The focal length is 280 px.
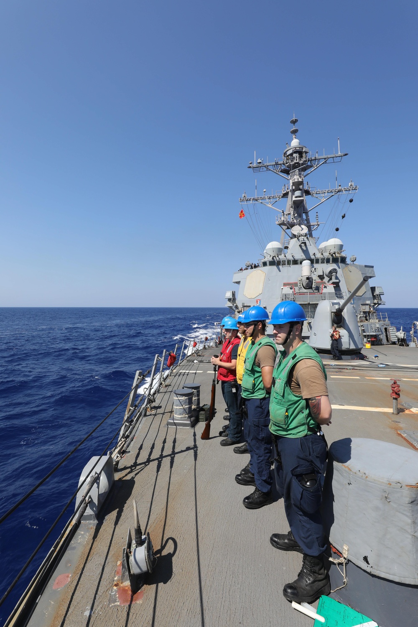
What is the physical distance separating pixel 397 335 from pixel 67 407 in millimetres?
18753

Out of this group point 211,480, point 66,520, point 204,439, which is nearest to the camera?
point 211,480

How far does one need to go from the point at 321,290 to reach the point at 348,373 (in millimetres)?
6425

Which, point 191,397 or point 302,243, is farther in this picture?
point 302,243

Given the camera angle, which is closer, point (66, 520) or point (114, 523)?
point (114, 523)

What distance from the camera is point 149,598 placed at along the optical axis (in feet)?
6.71

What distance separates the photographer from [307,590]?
2.01 metres

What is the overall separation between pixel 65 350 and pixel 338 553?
31.6 meters

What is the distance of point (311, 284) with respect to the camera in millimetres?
13867

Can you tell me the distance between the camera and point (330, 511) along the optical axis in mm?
2193

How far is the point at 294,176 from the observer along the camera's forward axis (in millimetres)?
20844

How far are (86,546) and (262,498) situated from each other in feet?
5.83

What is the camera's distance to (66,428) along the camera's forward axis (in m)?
10.2

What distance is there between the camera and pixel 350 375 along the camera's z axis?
9086 mm

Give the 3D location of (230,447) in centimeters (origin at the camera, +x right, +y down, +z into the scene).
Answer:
(34, 214, 446)

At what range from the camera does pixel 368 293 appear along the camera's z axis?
17172mm

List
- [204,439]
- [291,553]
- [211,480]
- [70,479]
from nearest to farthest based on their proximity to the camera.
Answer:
[291,553], [211,480], [204,439], [70,479]

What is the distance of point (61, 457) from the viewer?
8.36 metres

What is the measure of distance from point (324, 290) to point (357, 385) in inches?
304

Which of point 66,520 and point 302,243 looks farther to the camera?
point 302,243

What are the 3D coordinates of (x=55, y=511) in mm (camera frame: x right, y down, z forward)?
(-3287, 4235, 5980)

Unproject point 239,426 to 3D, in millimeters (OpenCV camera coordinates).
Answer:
(507, 1872, 4609)

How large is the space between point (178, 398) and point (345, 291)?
13238 mm
